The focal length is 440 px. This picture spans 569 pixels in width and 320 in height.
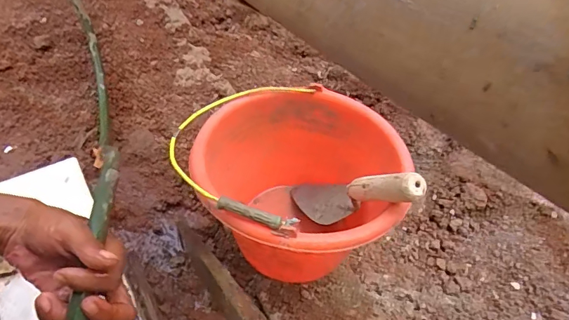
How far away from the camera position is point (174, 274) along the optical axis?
69.6 cm

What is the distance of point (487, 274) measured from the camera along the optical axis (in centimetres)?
77.1

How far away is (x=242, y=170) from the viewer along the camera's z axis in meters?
0.737

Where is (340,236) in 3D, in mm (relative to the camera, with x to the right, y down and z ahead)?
(65, 88, 509)

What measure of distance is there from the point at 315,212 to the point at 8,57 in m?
0.805

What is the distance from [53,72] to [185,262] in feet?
1.892

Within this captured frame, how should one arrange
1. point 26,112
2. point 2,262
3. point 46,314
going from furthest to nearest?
point 26,112 > point 2,262 > point 46,314

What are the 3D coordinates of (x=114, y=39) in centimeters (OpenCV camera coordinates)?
(-40.9, -28.9, 105.4)

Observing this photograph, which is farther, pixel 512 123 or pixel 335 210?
pixel 335 210

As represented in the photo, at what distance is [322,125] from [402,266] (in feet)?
0.929

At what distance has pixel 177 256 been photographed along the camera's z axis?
71.4cm

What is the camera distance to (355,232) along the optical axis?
0.517 meters

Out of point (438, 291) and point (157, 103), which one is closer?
point (438, 291)

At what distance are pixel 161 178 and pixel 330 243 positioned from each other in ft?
1.348

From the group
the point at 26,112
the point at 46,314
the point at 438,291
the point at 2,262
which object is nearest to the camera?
the point at 46,314

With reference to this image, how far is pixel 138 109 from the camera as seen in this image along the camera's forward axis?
0.910m

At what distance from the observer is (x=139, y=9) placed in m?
1.106

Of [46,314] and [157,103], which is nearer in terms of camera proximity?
[46,314]

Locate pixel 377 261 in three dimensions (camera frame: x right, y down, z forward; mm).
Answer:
(156, 171, 738)

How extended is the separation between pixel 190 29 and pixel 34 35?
1.198 ft

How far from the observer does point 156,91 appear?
3.090 ft

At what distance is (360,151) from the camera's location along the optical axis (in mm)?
710

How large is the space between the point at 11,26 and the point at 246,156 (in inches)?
30.38
